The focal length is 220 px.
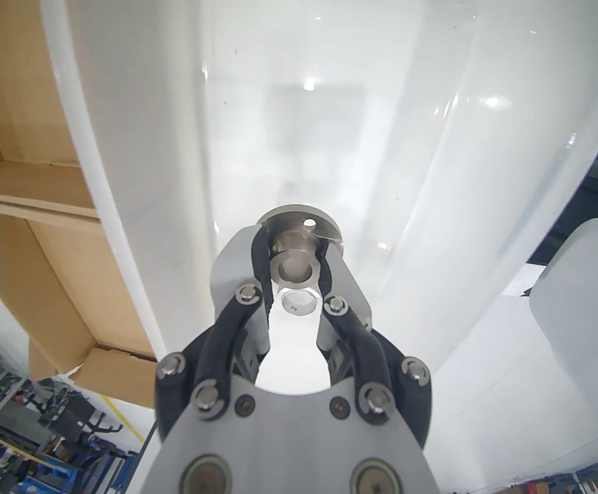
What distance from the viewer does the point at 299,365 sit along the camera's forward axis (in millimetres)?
314

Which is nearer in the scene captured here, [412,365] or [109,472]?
[412,365]

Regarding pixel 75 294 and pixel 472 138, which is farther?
pixel 75 294

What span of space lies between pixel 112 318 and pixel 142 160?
30.7 cm

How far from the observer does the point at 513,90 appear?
129mm

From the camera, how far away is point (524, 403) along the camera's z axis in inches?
55.65

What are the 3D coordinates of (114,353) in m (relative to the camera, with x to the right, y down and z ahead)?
(-0.298, 0.173, 0.358)

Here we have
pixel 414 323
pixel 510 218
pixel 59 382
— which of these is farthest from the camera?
pixel 59 382

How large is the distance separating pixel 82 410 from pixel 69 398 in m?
0.226

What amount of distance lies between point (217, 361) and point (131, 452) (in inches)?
198.12

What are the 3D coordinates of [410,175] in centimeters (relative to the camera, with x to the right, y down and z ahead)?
(9.0, -5.7, 16.7)

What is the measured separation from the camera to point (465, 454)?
1911 millimetres

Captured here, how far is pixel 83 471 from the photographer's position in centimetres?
224.9

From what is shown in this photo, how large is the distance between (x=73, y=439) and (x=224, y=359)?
3.925m

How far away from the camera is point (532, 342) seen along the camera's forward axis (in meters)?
1.077

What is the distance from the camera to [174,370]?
70mm

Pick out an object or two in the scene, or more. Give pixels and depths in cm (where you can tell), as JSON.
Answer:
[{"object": "flanged bushing", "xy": [301, 224], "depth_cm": 12.8}, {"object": "clear tray", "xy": [420, 140]}]

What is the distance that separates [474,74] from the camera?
12.8 centimetres
